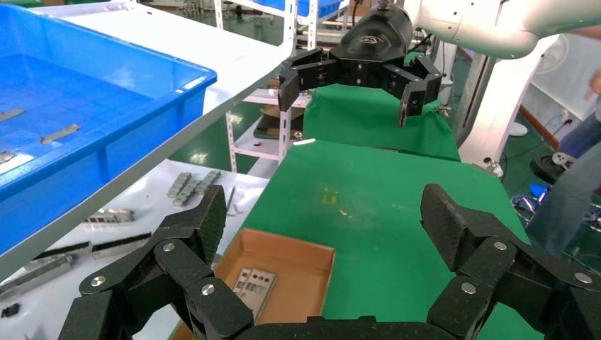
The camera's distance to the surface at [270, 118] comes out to 2.192 m.
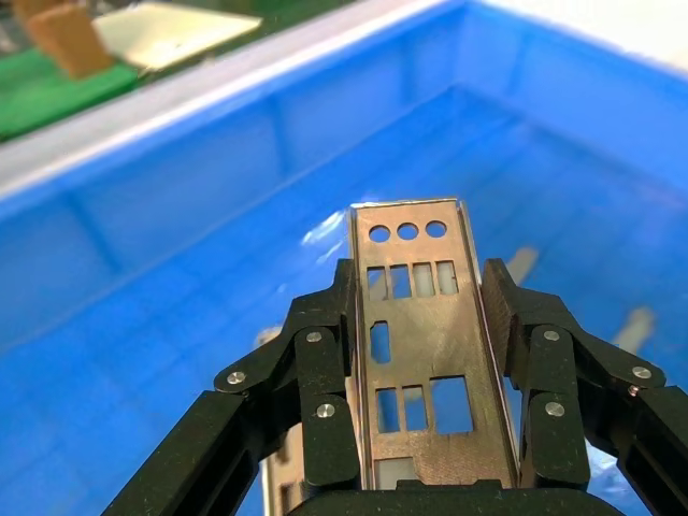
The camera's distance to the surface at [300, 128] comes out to 0.315 m.
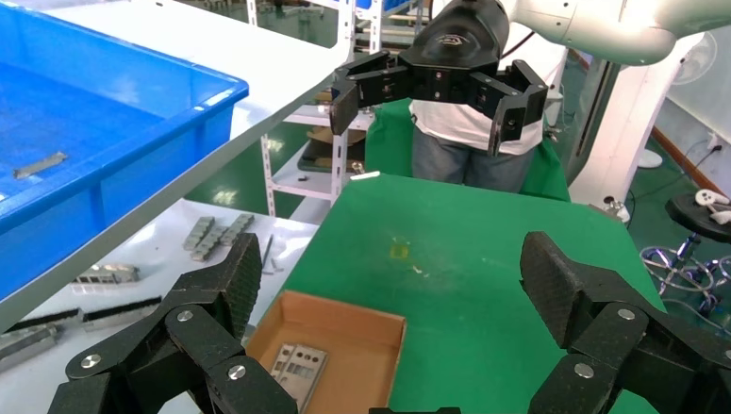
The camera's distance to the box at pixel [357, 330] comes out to 0.569 m.
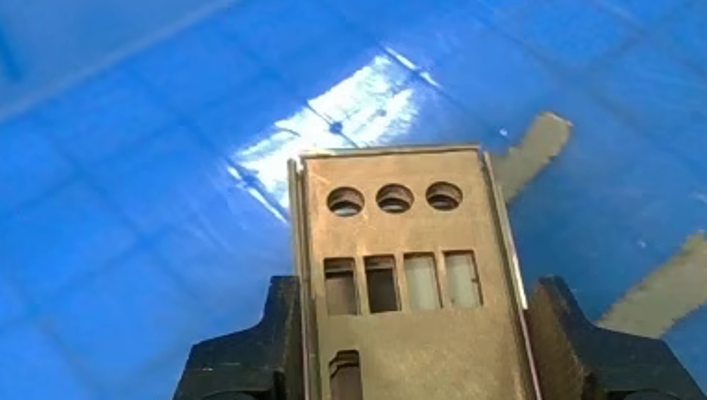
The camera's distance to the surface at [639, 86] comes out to 0.240 m.
